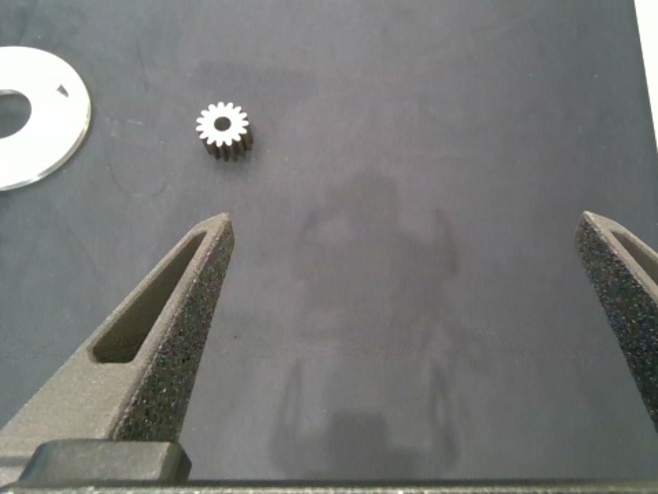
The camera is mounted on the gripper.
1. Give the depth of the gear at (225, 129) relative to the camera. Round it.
38 centimeters
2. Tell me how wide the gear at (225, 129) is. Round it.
4 centimeters
